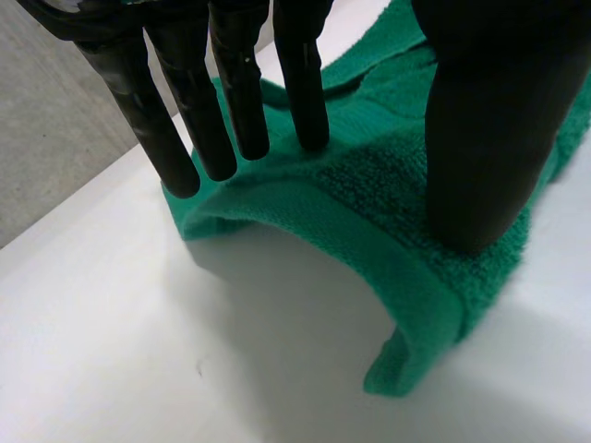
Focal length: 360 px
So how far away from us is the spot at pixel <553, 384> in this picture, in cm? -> 14.6 cm.
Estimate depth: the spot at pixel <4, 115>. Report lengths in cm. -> 49.8 cm.
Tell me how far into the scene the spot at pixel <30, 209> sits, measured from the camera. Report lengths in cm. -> 53.5 cm.
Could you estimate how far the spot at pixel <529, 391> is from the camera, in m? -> 0.146 m.
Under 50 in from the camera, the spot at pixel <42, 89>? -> Yes.
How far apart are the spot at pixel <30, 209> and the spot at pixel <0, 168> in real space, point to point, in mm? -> 67 mm.
